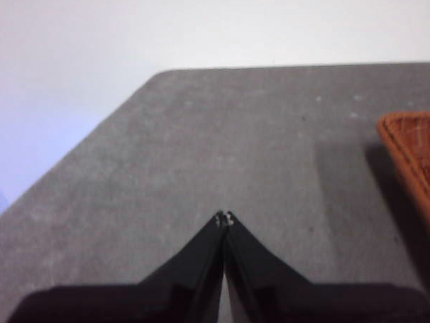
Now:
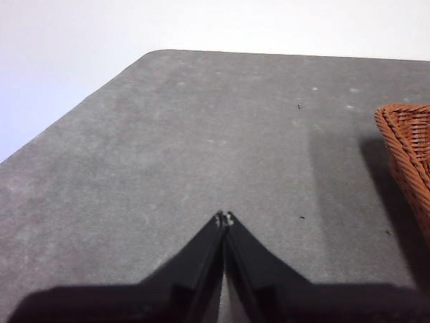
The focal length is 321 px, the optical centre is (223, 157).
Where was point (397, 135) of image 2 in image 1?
[398, 144]
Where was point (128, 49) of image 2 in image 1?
[136, 72]
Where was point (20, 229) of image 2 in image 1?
[45, 256]
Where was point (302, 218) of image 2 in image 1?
[311, 229]
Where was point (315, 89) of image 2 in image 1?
[319, 99]
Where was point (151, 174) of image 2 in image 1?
[164, 195]
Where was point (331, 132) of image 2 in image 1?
[336, 142]
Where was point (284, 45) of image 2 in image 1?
[287, 57]
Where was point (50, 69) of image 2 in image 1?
[64, 97]
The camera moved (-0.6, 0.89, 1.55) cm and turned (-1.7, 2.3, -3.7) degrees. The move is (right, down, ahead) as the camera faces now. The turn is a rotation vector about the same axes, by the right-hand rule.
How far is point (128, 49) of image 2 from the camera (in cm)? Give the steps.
Same point in image 1: (136, 72)
Lens distortion: small
Corrected for the turn = (136, 72) rotated by (1.7, -2.3, 3.7) degrees = (127, 55)
Parallax in y = 55 - 49 = 6 px, too small to triangulate
Depth ≈ 76.1 cm
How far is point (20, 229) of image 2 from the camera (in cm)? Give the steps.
Same point in image 1: (45, 256)
Lens distortion: small
Corrected for the turn = (45, 256) rotated by (1.7, -2.3, 3.7) degrees = (23, 236)
Parallax in y = 236 - 229 = 7 px, too small to triangulate
Depth ≈ 29.0 cm
